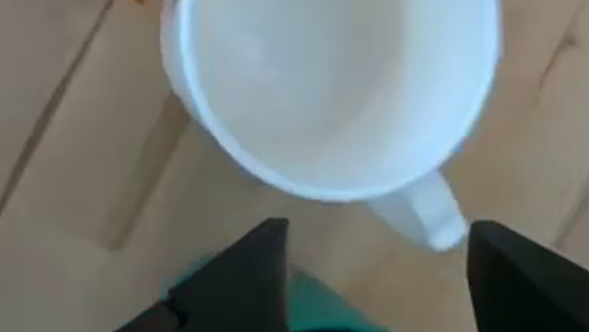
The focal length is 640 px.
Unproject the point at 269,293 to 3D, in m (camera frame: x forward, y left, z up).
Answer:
(0.083, 0.003, -0.016)

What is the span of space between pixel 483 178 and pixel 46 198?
179 mm

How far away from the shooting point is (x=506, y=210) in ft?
0.947

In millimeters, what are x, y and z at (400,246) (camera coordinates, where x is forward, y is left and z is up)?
(276, -46, -34)

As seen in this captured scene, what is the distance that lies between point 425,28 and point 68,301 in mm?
161

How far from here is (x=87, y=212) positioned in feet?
0.776

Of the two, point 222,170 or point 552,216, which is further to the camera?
point 552,216

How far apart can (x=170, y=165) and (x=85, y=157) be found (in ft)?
0.099

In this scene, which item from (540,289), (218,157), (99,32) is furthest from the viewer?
(218,157)

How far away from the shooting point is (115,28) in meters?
0.227

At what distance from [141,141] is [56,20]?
51 millimetres

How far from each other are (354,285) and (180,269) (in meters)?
0.074

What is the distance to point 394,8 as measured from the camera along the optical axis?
0.188 metres

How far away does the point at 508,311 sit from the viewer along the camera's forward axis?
0.287 ft

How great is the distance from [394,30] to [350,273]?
0.117 meters

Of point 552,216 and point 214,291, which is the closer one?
point 214,291

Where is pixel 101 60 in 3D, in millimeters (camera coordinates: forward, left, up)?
(228, 68, 38)

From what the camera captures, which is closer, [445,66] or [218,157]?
[445,66]

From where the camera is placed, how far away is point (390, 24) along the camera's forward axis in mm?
192

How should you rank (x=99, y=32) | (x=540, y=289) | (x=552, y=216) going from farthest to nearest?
(x=552, y=216)
(x=99, y=32)
(x=540, y=289)

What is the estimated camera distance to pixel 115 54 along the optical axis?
0.229 metres

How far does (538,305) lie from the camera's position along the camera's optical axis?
0.078 metres

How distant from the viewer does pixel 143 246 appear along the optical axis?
24.4 centimetres
